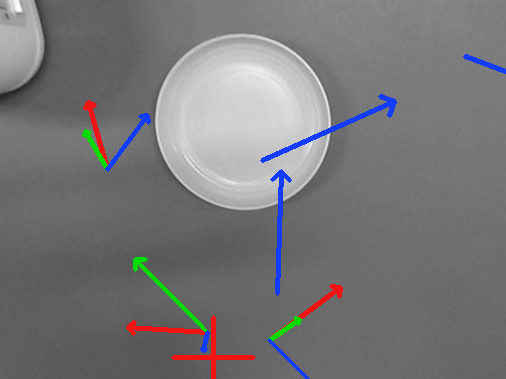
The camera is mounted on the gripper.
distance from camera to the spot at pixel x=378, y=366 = 67.0 centimetres
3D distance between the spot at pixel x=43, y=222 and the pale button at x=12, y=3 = 25.9 centimetres
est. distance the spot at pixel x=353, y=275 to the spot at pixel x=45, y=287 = 39.3 centimetres
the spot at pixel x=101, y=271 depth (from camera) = 66.4 centimetres
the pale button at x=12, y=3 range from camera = 52.0 centimetres
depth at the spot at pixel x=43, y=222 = 65.3 centimetres
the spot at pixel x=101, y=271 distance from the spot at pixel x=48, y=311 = 9.4 centimetres
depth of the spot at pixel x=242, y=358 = 68.0 centimetres
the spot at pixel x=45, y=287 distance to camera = 67.5 centimetres
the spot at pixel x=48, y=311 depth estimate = 68.3 centimetres
